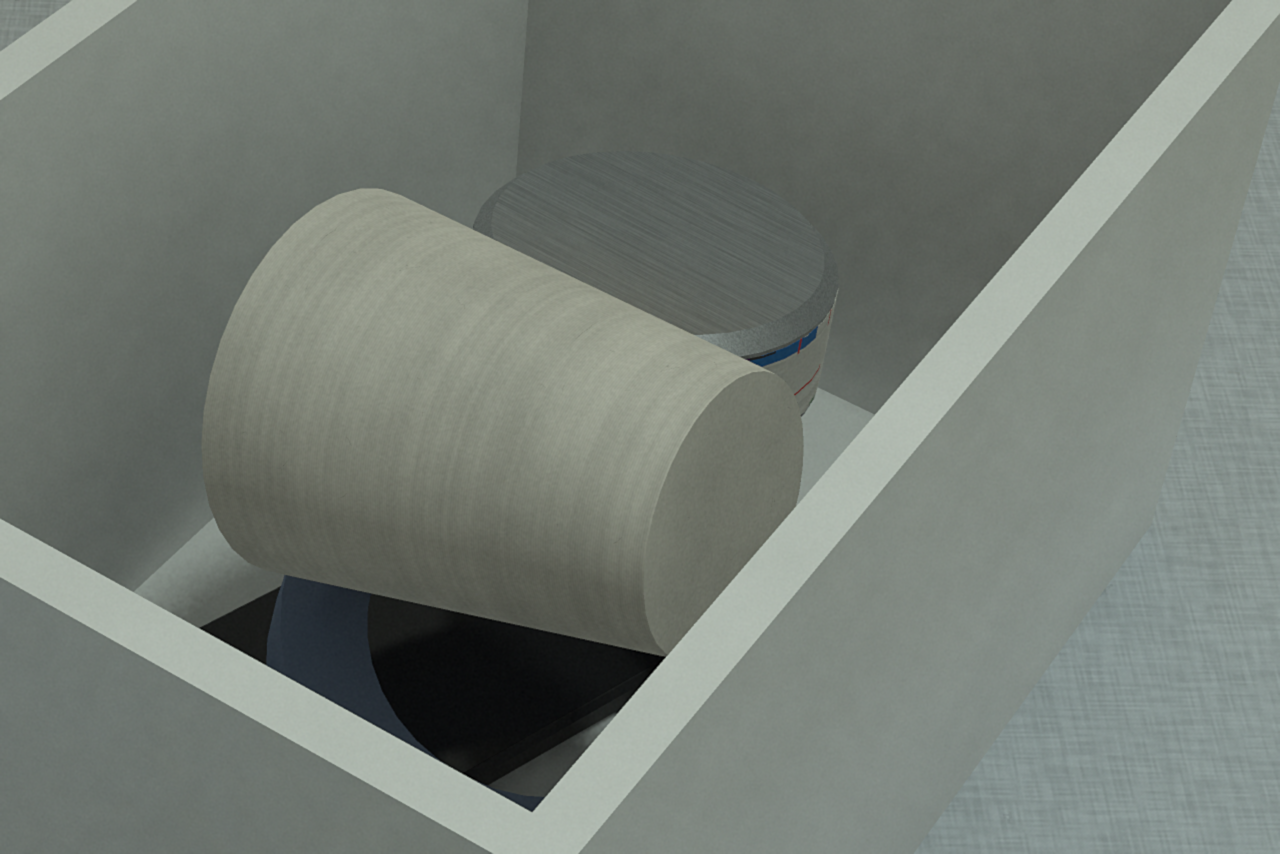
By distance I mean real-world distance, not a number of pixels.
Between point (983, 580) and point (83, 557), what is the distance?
0.209 metres

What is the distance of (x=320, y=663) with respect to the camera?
641 mm

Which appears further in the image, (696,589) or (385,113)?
(385,113)

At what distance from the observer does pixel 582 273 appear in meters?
0.666

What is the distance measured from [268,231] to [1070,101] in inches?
7.39

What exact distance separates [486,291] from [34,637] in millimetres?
134

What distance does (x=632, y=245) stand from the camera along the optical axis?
679mm

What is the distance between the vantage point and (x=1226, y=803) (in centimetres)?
69.6

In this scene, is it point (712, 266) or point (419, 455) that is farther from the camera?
point (712, 266)

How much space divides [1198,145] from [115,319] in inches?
9.24

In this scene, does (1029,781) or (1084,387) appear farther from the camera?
(1029,781)

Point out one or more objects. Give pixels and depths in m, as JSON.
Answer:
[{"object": "cup", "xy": [486, 432], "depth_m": 0.572}]

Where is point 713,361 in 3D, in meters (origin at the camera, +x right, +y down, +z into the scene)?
(0.014, -0.013, 0.577)

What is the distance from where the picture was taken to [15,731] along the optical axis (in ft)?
1.685

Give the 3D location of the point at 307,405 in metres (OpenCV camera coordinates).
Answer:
(-0.065, -0.004, 0.586)

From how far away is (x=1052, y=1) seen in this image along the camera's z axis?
2.204 feet

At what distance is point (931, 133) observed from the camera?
713 mm

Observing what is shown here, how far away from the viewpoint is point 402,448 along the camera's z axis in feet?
1.898
